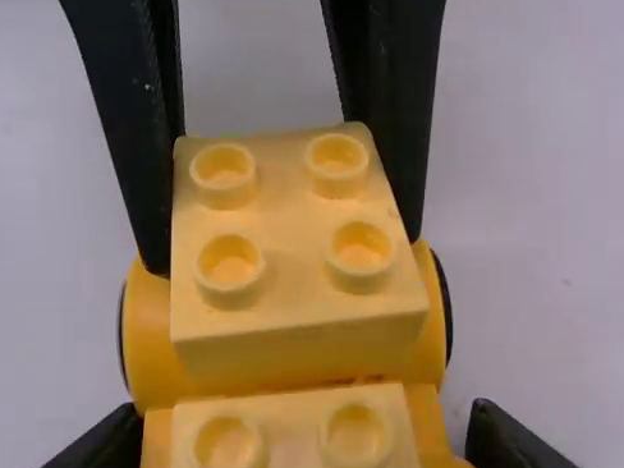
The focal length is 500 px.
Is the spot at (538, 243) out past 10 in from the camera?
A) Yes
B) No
B
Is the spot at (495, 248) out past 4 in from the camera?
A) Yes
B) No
A
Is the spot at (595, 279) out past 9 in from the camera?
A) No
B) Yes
A
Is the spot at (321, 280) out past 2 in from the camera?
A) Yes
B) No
A
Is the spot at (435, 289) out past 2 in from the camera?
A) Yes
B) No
A
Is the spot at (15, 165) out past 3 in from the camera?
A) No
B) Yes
B
